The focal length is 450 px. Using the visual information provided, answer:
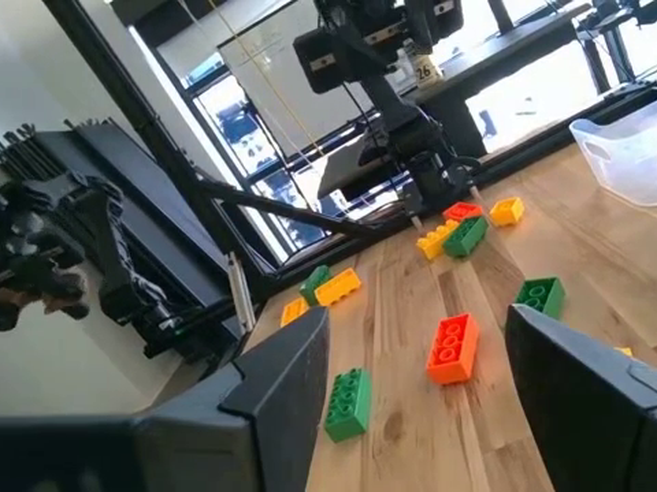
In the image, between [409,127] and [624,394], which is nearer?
[624,394]

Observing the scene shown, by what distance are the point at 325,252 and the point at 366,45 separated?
17.27 inches

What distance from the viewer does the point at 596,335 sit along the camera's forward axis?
0.31 metres

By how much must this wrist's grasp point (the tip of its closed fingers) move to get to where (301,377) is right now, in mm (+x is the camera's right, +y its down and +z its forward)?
(-28, 5, -25)

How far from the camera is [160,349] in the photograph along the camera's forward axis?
923mm

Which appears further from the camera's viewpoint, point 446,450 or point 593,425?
point 446,450

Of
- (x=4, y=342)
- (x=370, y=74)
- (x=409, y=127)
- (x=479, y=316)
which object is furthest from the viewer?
(x=4, y=342)

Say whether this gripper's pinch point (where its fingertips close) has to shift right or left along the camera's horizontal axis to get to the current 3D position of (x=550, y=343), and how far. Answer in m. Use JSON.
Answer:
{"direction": "right", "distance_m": 0.018}

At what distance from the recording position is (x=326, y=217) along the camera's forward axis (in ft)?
2.57

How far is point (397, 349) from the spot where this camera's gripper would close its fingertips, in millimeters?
360

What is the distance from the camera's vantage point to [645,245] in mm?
367

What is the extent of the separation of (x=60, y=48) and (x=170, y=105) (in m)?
0.73

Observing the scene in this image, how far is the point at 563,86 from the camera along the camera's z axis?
2460mm

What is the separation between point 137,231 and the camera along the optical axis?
2677 millimetres

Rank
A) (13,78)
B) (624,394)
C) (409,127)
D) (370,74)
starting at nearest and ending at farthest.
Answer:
(624,394) → (370,74) → (409,127) → (13,78)

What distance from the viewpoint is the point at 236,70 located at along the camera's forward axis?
334.2cm

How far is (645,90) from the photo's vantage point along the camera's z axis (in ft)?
2.10

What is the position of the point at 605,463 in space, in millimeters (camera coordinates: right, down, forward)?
(42, 33, 62)

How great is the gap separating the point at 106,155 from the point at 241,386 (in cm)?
310.9

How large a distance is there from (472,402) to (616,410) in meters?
0.30

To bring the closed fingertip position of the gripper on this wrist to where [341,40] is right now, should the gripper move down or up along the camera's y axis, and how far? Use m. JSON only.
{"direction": "up", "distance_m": 0.230}

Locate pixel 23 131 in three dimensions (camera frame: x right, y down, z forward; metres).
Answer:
(-1.606, -0.608, 2.553)

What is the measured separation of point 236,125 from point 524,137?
9.995 feet

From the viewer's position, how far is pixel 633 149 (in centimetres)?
38.4

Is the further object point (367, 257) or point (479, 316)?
point (367, 257)

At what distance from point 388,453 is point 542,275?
0.22 meters

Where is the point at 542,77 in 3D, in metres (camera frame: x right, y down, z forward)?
(1.258, -0.996, 2.481)
